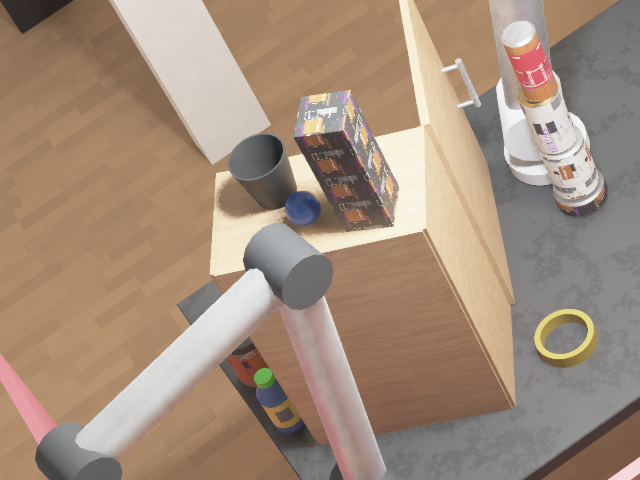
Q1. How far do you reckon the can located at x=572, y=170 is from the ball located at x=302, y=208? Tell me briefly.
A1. I'd say 0.58 meters.

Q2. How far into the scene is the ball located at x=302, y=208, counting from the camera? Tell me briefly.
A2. 3.04 meters, roughly.

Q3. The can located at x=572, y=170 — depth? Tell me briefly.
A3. Its depth is about 3.43 meters.

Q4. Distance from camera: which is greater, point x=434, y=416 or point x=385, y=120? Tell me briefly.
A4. Point x=385, y=120 lies farther out.

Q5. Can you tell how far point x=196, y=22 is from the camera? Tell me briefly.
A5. I'd estimate 4.83 meters.

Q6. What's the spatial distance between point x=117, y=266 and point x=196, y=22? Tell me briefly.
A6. About 0.60 meters.

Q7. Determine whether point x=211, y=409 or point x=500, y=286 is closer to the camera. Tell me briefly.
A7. Point x=500, y=286 is nearer the lens.

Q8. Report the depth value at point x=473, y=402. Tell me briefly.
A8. 3.31 meters, roughly.

